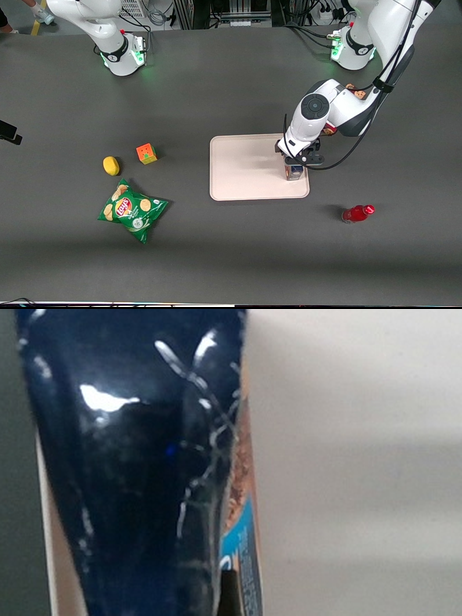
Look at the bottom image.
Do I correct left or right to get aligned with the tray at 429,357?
Right, judging by the image.

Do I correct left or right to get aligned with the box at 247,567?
Right, judging by the image.

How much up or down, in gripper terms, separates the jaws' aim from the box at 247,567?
Around 3 mm up, I think.

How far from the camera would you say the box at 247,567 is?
Approximately 172 mm.

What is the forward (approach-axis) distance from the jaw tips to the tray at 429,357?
60 mm more.

